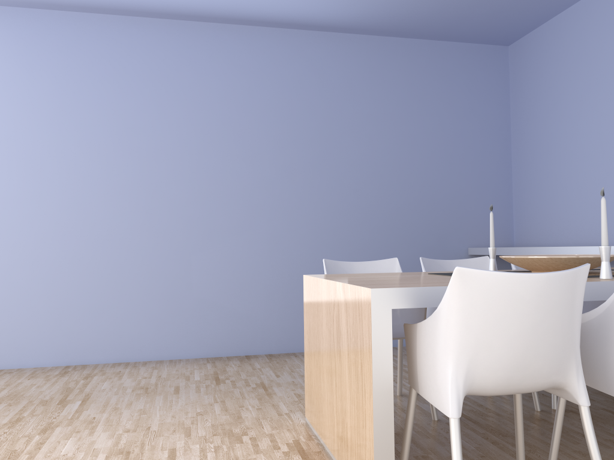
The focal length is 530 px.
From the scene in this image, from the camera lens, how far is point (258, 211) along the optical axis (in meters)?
4.34

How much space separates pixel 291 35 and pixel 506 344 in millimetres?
3615

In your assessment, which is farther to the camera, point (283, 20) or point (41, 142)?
point (283, 20)

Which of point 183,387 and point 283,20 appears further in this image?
point 283,20

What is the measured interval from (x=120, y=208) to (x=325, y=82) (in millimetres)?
1974

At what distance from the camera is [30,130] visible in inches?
157

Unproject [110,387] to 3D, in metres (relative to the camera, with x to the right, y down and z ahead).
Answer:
(-1.22, 0.98, 3.31)

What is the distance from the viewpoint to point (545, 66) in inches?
174

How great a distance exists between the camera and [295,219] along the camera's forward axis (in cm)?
440

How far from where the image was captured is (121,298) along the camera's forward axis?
13.4 feet

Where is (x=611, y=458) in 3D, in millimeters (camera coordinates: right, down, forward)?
(1207, 906, 2105)

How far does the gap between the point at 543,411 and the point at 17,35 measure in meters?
4.33

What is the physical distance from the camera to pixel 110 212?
4.09m

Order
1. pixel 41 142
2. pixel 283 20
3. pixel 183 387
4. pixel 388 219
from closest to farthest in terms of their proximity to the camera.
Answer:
pixel 183 387
pixel 41 142
pixel 283 20
pixel 388 219

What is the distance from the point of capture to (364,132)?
457cm

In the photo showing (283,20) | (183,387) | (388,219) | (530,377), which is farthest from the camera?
(388,219)

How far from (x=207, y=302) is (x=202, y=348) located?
368 millimetres

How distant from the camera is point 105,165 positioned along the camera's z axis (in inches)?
161

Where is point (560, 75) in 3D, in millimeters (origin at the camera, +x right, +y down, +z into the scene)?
(2018, -1227, 4225)

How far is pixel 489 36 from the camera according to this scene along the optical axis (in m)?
4.68

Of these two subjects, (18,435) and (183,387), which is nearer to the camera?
(18,435)

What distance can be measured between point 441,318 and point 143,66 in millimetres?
3478

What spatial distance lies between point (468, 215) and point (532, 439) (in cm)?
269
